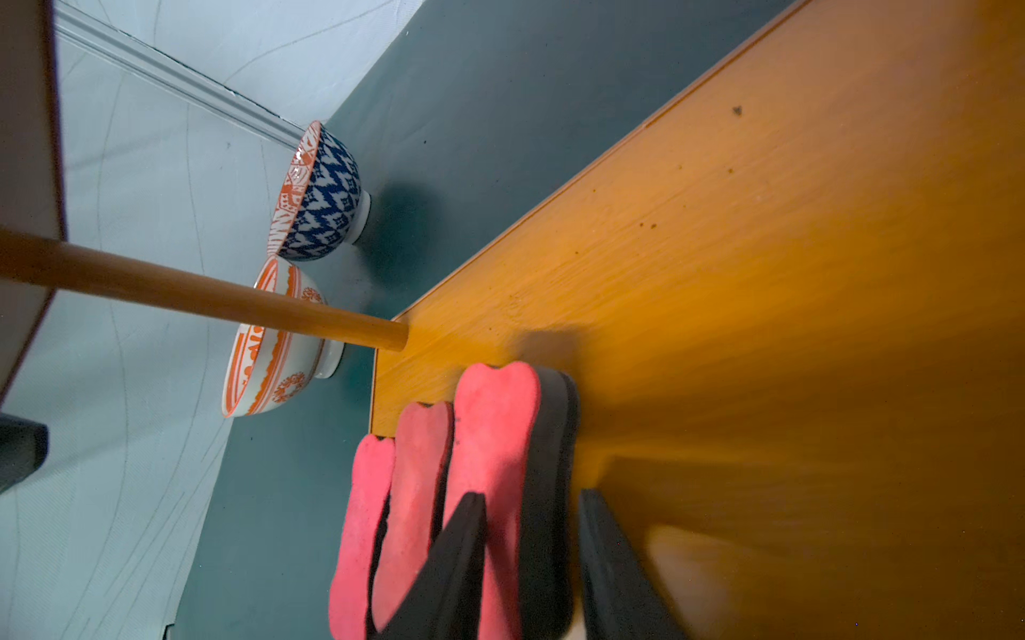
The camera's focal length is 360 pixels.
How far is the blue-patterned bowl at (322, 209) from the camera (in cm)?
27.7
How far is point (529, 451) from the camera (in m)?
0.095
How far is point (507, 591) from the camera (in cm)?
8.6
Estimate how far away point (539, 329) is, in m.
0.138
